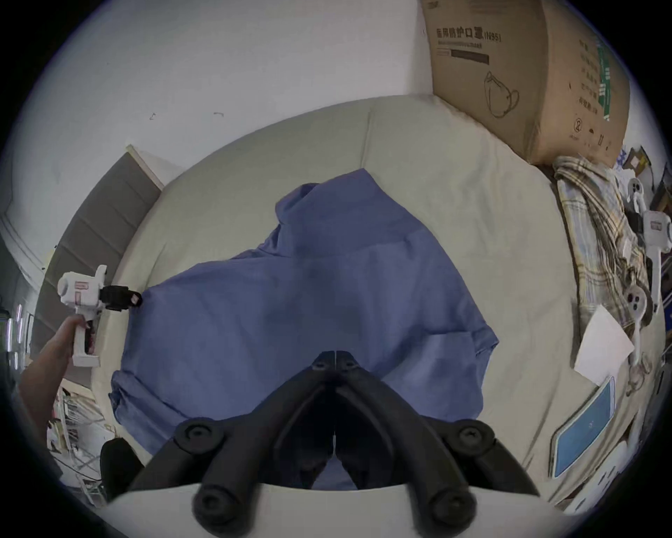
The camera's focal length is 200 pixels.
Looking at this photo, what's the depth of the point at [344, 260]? Around 9 in
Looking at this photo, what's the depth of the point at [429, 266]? Around 8 in
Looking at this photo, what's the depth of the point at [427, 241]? Around 8 in
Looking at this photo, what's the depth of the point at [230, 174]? Around 19 in
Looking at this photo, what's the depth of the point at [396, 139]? Around 14 in
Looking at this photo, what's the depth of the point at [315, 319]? Around 8 in
